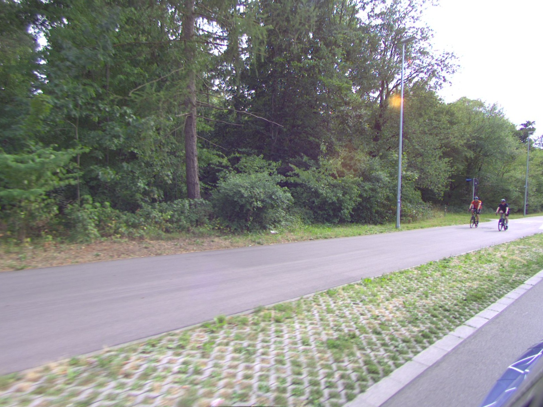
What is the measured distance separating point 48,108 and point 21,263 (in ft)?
14.2

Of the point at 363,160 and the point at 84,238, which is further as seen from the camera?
the point at 363,160

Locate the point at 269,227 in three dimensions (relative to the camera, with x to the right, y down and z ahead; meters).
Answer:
(-0.09, 0.83, 12.08)

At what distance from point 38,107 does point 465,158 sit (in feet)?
141

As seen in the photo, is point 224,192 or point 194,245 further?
point 224,192

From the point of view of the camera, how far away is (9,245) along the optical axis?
6806 mm

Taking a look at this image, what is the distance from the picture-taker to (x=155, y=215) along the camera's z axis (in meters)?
9.47

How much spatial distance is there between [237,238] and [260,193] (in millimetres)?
1923

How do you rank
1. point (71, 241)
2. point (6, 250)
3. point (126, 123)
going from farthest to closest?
point (126, 123), point (71, 241), point (6, 250)

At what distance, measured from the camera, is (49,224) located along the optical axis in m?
8.02

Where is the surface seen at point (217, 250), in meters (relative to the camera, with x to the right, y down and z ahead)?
(-1.34, 1.12, 8.28)

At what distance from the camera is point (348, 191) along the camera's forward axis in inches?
609

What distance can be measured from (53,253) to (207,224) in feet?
14.6

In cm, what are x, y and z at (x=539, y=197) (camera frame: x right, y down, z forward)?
(3125, -65, 4165)

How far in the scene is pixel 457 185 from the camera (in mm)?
42895

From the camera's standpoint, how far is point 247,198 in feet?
35.4

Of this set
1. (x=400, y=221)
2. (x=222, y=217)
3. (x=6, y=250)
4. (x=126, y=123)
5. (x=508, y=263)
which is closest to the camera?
(x=6, y=250)

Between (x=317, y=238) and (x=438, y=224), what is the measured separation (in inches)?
429

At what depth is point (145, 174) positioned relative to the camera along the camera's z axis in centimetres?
1048

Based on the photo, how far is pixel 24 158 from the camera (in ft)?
21.2

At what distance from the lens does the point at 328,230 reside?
13.1 m

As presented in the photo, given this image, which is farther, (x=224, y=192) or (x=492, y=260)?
(x=224, y=192)

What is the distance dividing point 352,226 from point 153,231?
919 centimetres
